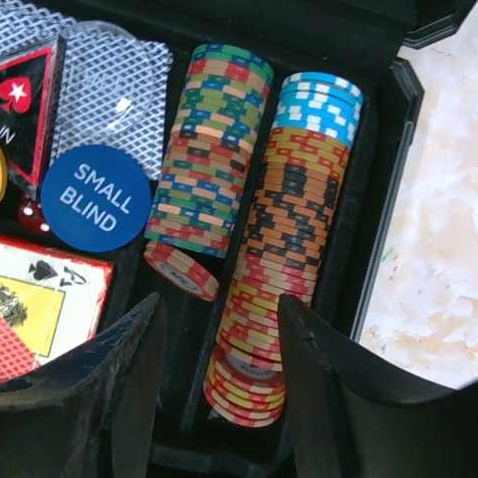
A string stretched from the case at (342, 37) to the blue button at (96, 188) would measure 0.127 m.
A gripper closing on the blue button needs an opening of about 0.048 m.
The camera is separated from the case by 0.184 m.
